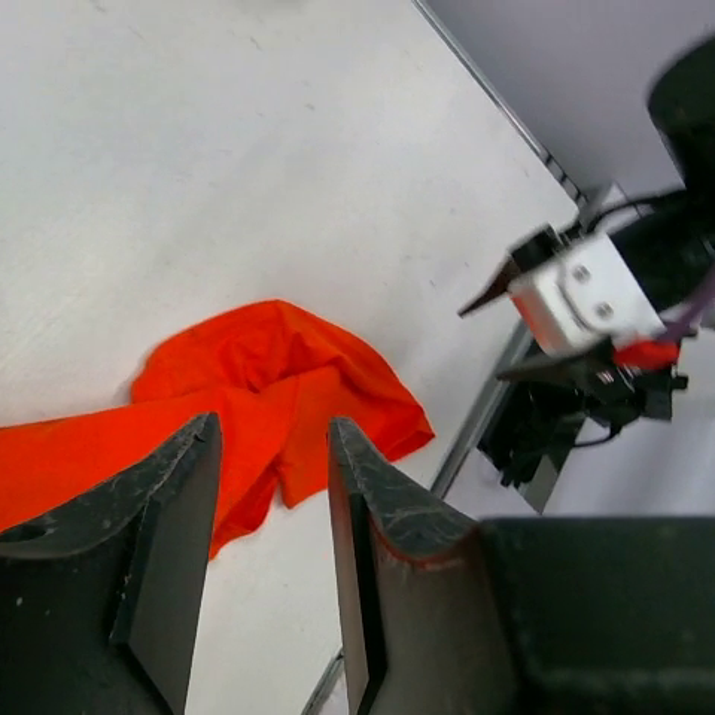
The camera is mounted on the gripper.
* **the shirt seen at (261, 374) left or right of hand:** Left.
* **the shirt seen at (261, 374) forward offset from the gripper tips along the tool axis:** 19.6 cm.
